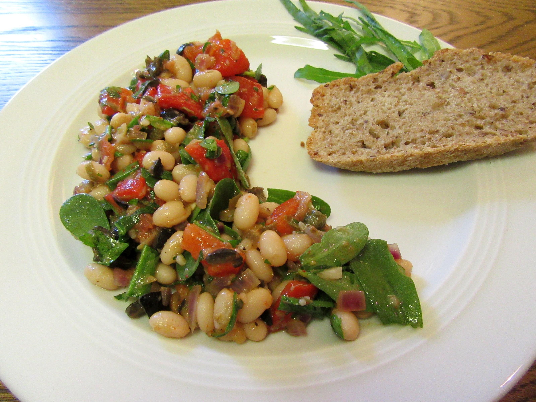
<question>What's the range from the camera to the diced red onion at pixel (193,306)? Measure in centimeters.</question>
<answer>13.4</answer>
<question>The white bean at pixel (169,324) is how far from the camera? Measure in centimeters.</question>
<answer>13.0</answer>
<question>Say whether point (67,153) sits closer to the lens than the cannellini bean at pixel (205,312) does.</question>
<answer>no</answer>
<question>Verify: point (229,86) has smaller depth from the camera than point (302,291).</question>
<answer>no</answer>
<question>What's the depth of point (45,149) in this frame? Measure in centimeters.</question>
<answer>18.2</answer>
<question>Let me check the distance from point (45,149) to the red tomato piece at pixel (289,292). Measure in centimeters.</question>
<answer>13.2</answer>
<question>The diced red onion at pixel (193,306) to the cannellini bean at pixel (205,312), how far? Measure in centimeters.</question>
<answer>0.7</answer>
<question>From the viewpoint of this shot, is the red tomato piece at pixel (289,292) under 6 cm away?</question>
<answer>no</answer>
